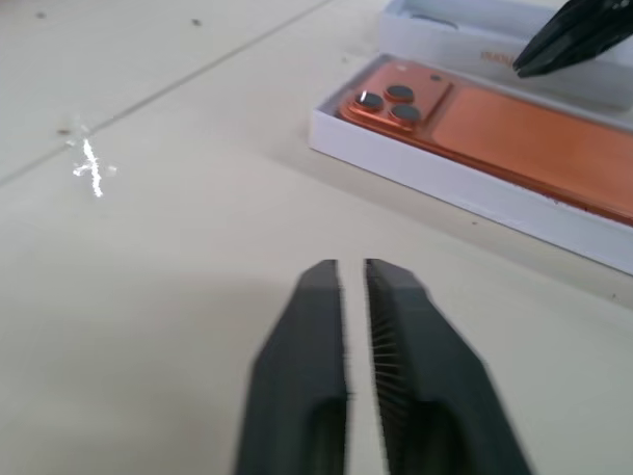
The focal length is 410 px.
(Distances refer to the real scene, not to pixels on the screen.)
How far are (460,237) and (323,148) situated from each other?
0.253 ft

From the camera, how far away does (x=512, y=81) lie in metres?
0.269

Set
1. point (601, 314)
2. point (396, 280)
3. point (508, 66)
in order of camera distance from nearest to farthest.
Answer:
point (396, 280), point (601, 314), point (508, 66)

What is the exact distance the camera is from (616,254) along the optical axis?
0.165 meters

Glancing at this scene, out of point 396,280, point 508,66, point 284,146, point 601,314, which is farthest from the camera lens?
point 508,66

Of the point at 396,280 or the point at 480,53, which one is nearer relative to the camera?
the point at 396,280

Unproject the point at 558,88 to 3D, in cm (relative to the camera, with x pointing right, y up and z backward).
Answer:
(15.8, 9.7, -26.8)

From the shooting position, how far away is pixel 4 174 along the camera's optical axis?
6.83 inches

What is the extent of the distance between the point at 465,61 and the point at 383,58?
7.2cm

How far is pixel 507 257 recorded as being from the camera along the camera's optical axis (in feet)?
0.542

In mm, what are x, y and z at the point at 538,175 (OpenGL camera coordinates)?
(93, 26, -172)

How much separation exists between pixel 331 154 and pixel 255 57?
0.115m

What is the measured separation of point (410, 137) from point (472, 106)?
50 mm

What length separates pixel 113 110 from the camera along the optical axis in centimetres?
21.4

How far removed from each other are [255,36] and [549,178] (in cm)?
22.2

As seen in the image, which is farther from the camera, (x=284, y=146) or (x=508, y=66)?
(x=508, y=66)

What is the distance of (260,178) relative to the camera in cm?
18.7

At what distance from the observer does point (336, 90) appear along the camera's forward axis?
204 mm

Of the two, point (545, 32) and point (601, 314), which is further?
point (545, 32)

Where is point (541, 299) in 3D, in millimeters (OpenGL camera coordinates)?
(83, -23, -152)

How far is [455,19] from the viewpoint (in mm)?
331

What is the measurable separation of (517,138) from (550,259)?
0.194ft

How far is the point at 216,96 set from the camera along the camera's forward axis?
23.2 cm
